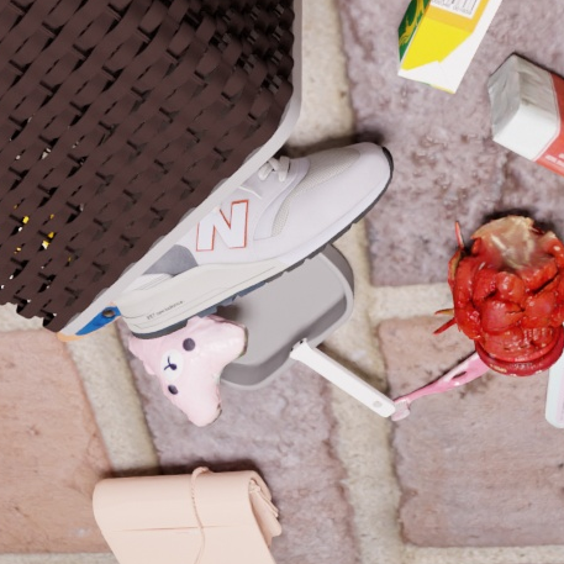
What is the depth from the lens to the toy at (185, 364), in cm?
91.1
